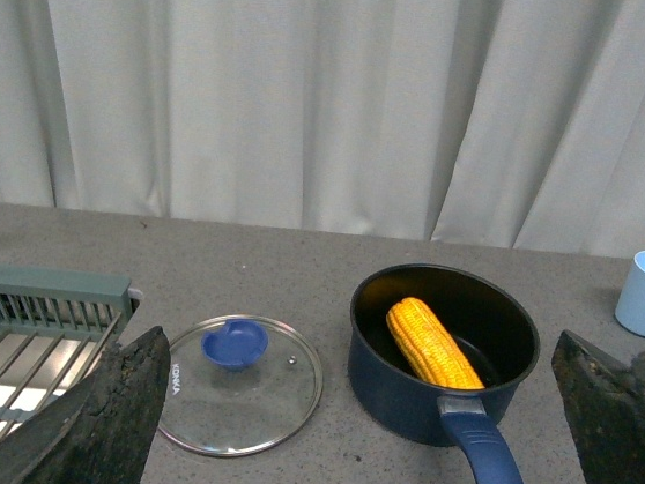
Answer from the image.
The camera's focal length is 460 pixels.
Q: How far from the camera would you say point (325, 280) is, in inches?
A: 24.1
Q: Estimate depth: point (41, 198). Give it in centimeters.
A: 72.5
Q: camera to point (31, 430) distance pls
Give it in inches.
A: 2.6
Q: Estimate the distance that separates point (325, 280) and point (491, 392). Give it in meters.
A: 0.295
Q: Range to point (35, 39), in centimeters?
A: 61.0
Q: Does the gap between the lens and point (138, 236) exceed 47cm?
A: Yes
